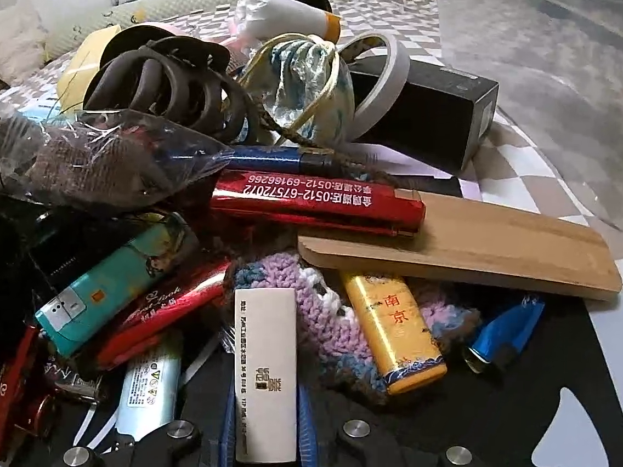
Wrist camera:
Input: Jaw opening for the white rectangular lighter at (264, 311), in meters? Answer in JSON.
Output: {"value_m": 0.019}
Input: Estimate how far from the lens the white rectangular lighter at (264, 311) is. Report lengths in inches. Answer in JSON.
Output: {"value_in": 4.1}
